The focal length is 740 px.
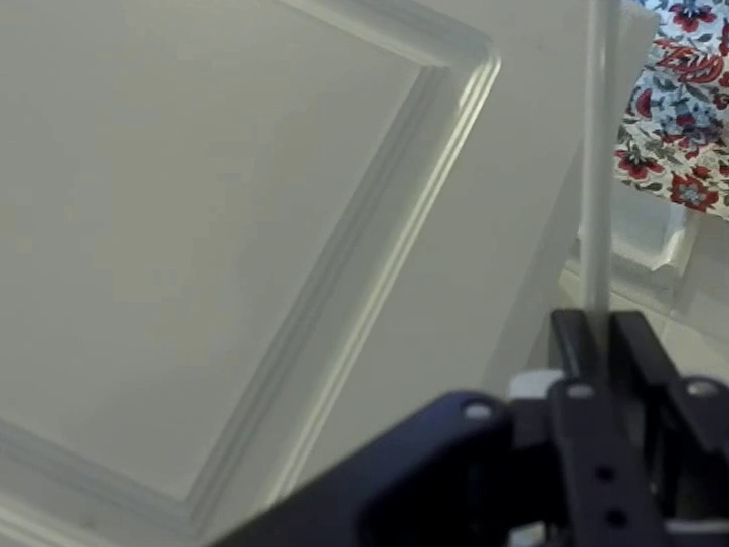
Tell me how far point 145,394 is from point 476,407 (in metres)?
0.184

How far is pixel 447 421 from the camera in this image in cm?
11.6

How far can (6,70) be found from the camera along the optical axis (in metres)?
0.316

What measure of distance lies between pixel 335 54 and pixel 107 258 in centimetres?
12.7

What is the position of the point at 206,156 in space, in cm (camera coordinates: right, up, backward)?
(-6.2, 4.7, -30.8)

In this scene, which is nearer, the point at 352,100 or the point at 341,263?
the point at 341,263

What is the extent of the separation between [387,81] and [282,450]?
0.531 ft

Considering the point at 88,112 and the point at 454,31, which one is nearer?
the point at 88,112

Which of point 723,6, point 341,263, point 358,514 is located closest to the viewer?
point 358,514

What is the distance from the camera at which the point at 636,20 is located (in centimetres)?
33.8

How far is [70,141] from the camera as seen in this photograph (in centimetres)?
30.7

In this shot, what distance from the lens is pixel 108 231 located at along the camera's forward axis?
0.295m

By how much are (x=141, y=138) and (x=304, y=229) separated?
0.074m

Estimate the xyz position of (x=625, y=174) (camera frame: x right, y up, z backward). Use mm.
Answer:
(226, 86, -615)

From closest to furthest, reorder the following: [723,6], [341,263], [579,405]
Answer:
[579,405]
[341,263]
[723,6]

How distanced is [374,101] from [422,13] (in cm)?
5.1

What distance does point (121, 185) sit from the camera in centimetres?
30.2

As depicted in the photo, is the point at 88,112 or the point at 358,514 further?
the point at 88,112

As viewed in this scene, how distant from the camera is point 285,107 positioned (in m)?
0.318

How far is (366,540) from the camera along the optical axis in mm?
94

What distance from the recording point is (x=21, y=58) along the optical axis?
0.318 m

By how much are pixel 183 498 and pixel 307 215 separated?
0.114 m

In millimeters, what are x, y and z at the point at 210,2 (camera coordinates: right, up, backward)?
(-65, 117, -332)
